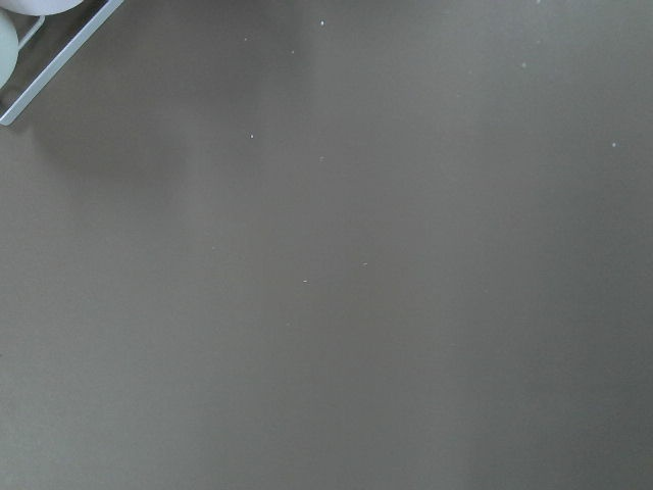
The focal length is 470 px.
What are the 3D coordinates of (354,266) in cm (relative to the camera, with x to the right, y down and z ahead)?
(2.4, 1.6, 40.7)

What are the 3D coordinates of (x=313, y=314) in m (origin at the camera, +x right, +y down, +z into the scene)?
(-0.011, 0.057, 0.406)

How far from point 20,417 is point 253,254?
226 millimetres

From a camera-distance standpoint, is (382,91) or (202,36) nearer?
(202,36)

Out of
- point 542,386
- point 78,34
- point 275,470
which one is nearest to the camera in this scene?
point 78,34

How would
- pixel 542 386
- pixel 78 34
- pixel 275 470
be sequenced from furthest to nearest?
1. pixel 542 386
2. pixel 275 470
3. pixel 78 34

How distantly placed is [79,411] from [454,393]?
1.051ft

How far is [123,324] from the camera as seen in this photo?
38.4cm

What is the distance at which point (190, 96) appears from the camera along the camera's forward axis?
376 mm

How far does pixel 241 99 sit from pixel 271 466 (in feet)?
1.02

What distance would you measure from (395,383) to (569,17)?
358 mm

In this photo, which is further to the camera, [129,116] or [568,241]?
[568,241]

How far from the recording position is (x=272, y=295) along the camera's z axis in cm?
39.9

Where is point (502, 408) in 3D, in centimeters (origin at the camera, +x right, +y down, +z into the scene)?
(16.3, 14.9, 43.9)

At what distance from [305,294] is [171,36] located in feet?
0.76

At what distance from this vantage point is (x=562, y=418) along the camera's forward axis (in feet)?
1.48

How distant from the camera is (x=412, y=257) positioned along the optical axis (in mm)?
414

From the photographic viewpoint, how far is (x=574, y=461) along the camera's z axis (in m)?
0.46

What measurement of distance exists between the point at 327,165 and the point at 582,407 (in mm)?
334

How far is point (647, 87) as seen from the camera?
17.07 inches

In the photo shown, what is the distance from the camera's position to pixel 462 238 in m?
0.42

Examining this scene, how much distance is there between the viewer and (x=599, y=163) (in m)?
0.43
